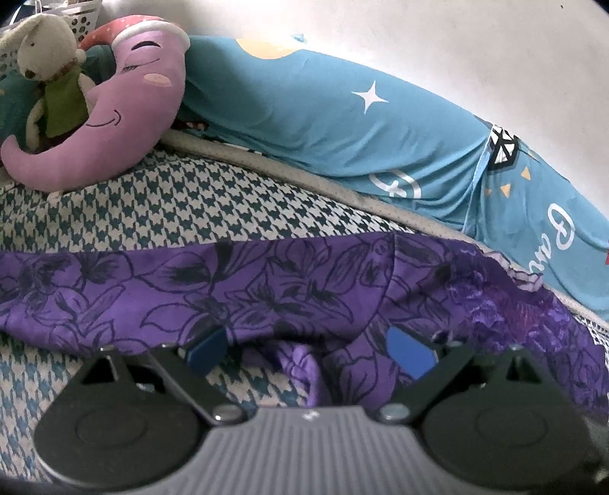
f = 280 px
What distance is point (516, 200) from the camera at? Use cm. 32.8
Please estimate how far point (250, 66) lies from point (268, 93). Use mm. 56
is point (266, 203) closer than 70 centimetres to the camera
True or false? True
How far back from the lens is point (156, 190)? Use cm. 29.2
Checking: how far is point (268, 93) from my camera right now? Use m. 0.352
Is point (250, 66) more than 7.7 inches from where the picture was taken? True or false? True
